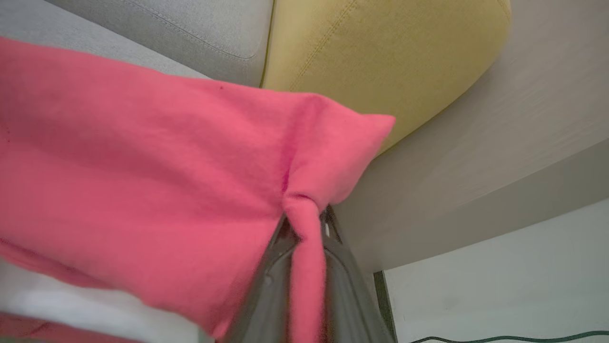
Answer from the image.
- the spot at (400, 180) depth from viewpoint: 50.5 centimetres
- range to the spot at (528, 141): 33.8 centimetres
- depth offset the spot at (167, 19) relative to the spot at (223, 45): -5.5 centimetres
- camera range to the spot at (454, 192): 41.4 centimetres
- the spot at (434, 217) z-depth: 43.5 centimetres
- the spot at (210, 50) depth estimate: 40.2 centimetres
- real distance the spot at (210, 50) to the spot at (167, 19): 7.4 centimetres
